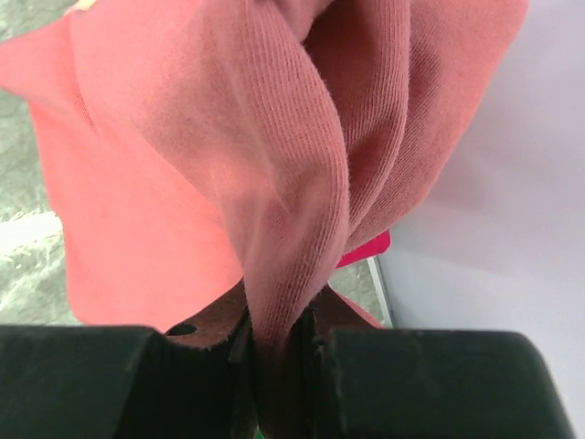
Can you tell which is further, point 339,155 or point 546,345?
point 546,345

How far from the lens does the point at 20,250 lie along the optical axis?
11.51 inches

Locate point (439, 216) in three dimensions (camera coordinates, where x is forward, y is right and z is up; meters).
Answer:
(0.311, 0.121, 0.001)

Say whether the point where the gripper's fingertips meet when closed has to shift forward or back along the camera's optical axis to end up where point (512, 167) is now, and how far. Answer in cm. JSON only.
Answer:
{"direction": "forward", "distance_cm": 7.7}

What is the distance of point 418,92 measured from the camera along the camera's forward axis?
100mm

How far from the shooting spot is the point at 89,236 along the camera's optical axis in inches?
9.93

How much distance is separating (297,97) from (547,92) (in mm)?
183

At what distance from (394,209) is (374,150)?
24 mm

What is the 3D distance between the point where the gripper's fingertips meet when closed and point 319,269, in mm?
72

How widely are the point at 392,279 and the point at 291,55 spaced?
386 millimetres

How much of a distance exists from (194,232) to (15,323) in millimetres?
230

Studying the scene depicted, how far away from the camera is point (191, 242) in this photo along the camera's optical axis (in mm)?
187

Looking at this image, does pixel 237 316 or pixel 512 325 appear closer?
pixel 237 316

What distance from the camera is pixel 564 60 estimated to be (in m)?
0.177

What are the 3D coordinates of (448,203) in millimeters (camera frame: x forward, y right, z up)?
(293, 122, 12)

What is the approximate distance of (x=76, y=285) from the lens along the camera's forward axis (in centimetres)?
28.3

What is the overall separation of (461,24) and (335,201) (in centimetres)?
7.6

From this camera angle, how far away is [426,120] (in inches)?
4.02

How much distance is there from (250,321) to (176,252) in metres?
0.129

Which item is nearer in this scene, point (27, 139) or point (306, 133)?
point (306, 133)

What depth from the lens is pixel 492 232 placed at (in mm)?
261

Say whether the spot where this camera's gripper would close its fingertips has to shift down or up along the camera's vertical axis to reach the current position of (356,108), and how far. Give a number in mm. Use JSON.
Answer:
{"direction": "up", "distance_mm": 45}

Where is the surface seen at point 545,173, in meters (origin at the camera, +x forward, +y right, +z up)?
(0.207, 0.143, 0.026)

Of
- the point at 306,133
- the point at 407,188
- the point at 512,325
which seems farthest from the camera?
the point at 512,325

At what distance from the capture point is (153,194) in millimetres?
191

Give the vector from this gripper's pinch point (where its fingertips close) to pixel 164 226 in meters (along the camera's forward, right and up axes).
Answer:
(0.046, -0.068, 0.014)

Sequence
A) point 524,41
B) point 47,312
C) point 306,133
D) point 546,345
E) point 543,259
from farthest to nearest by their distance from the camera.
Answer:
point 47,312 > point 546,345 > point 543,259 > point 524,41 > point 306,133
